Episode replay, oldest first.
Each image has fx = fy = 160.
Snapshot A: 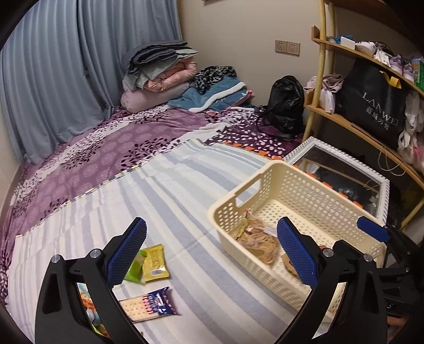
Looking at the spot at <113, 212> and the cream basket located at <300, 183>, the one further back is the spot at <113, 212>.
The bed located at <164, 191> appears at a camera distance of 43.6 centimeters.
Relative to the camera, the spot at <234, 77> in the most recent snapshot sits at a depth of 111.2 centimeters.
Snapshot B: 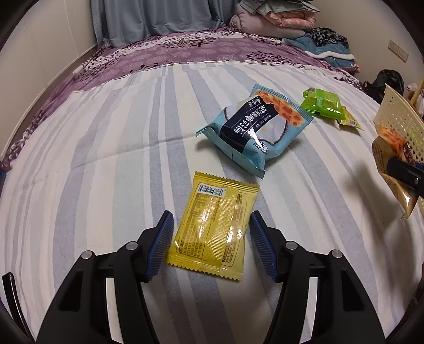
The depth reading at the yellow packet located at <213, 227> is 11.5 centimeters.
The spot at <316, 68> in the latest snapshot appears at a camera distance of 57.6 centimeters.
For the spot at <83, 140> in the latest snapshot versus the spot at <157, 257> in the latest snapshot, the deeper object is the spot at <83, 140> in the latest snapshot.
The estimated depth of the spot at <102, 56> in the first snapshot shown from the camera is 86.3 centimeters.
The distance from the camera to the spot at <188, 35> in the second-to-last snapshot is 119.2 centimeters.
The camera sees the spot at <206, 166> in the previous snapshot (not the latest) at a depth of 50.2 centimeters.
